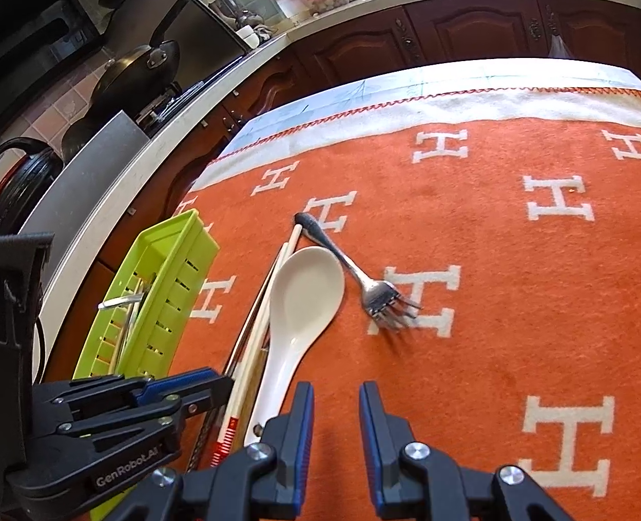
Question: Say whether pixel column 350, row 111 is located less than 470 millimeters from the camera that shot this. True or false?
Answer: True.

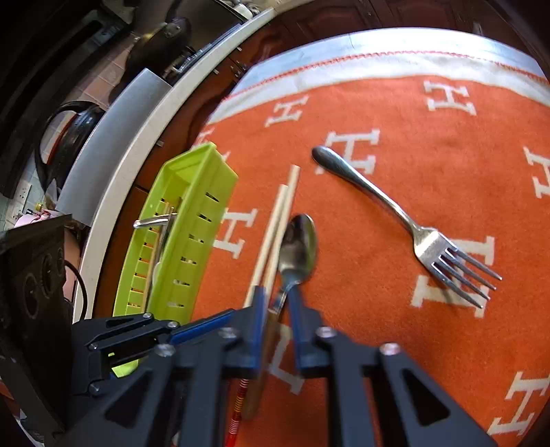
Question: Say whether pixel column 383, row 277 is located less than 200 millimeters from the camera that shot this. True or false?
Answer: True.

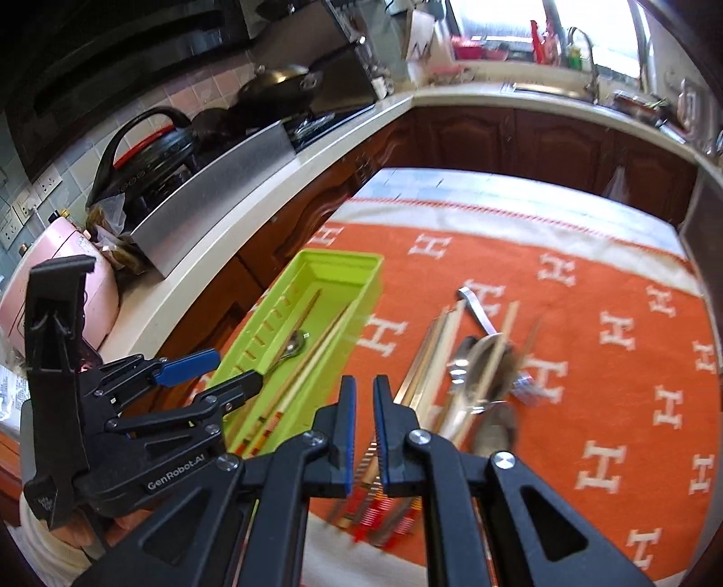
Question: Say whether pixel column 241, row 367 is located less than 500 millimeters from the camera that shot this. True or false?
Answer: True.

